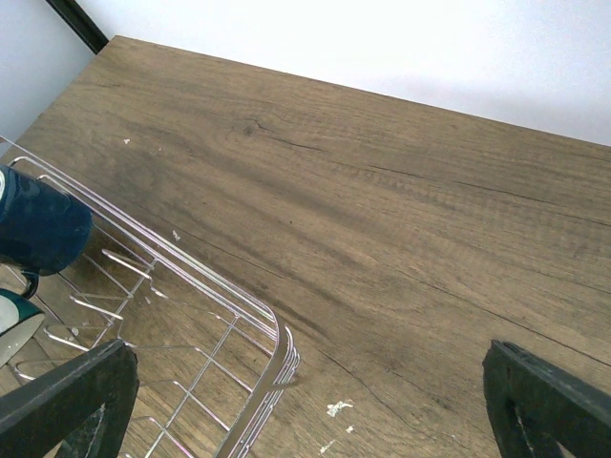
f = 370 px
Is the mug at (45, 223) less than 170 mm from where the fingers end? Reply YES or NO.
NO.
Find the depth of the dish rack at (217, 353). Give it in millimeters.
320 mm.
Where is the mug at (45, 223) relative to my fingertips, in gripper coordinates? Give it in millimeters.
253 mm left, 74 mm down and 247 mm forward.
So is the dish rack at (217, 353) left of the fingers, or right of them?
Left.
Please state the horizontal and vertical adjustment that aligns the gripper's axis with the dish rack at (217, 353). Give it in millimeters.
79 mm left and 162 mm down.
